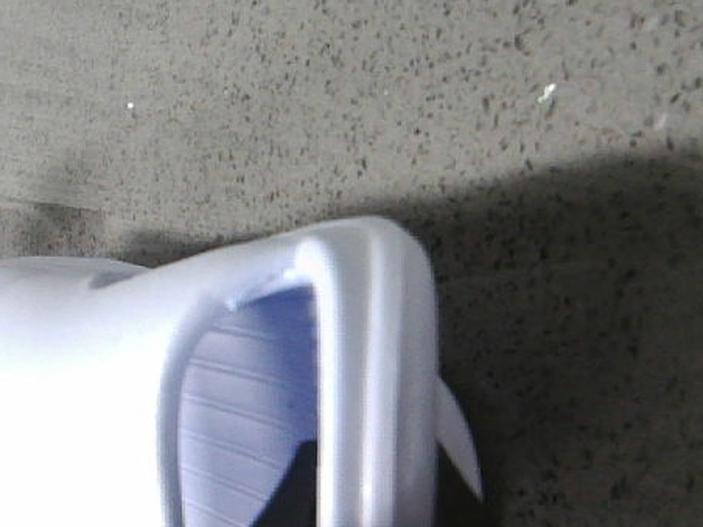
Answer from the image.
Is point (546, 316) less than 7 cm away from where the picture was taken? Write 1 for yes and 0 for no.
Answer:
0
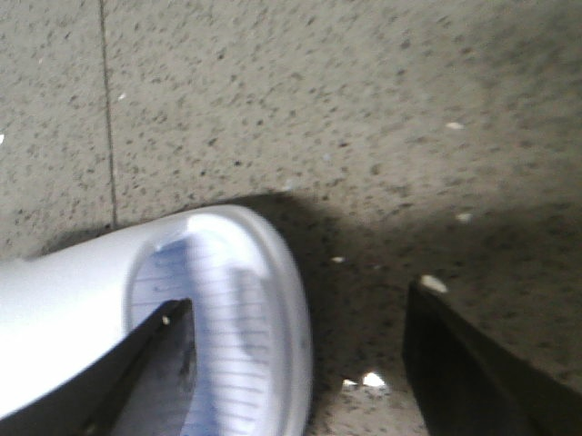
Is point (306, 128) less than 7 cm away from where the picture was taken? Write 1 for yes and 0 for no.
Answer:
0
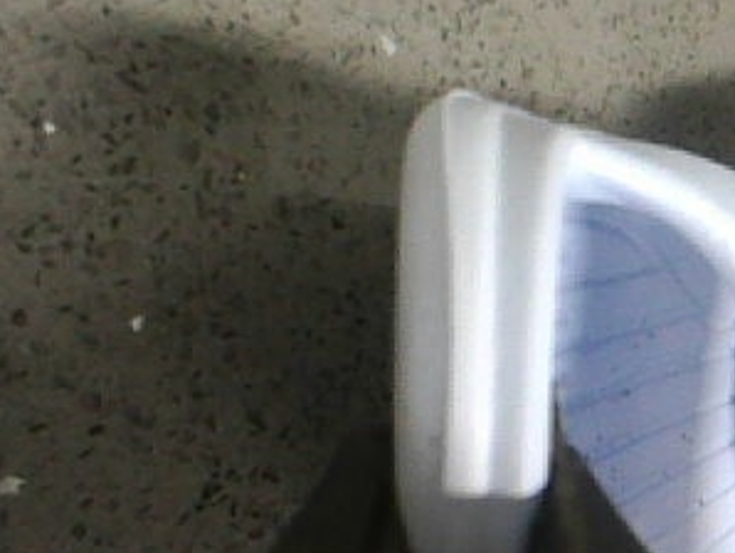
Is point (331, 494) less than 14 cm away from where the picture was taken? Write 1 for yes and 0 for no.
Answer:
1
